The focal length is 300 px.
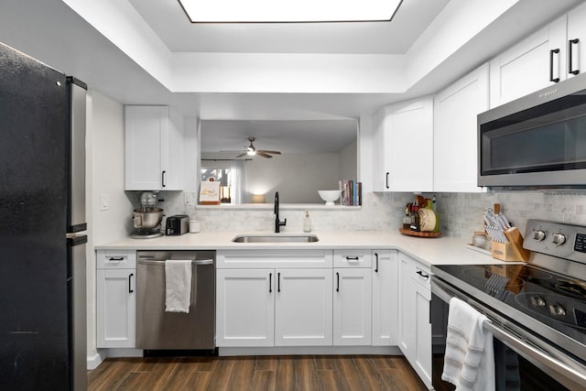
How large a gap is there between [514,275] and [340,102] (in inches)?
64.1

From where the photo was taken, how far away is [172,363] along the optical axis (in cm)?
218

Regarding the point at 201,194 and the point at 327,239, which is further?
the point at 201,194

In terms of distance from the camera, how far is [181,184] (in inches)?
110

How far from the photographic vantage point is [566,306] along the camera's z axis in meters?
1.06

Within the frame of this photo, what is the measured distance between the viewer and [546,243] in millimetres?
1508

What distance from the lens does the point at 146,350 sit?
227 centimetres

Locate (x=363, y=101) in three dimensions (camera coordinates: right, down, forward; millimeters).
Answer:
(558, -752, 2396)

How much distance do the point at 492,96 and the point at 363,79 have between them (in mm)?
863

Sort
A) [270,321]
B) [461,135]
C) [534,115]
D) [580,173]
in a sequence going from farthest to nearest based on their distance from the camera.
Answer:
[270,321], [461,135], [534,115], [580,173]

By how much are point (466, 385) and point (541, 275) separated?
26.6 inches

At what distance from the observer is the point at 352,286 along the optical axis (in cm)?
223

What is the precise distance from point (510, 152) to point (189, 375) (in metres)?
2.30

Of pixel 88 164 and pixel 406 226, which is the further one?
pixel 406 226

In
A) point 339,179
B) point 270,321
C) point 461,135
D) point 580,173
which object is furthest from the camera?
point 339,179

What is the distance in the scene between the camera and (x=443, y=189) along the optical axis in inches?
83.0

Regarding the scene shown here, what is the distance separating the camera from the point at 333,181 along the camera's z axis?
6.23 metres

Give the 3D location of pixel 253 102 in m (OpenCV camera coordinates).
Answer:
(-0.31, -0.74, 2.38)

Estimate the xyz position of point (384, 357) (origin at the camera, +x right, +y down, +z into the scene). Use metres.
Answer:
(0.68, 1.21, 2.25)

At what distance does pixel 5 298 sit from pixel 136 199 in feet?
7.65

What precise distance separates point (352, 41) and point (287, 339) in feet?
7.04

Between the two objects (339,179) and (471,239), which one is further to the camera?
(339,179)

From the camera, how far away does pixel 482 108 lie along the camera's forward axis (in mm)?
1672
